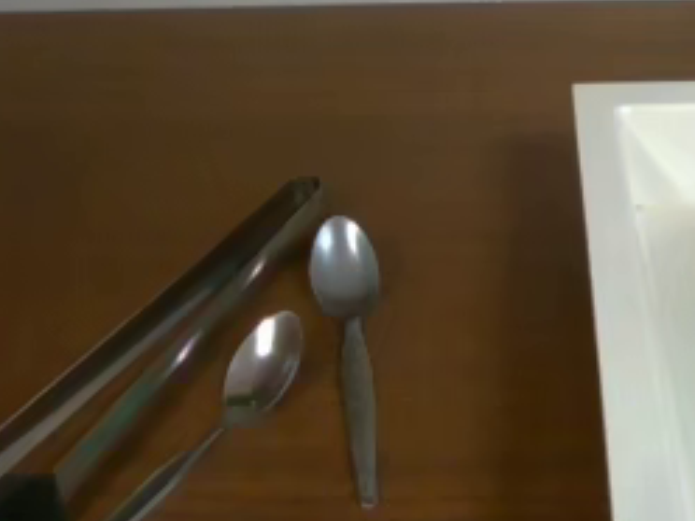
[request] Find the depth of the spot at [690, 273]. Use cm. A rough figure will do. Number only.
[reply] 36
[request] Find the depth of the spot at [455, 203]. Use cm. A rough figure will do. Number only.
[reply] 43
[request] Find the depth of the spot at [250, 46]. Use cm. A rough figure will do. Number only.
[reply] 60
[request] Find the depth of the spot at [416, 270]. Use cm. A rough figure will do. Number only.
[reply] 39
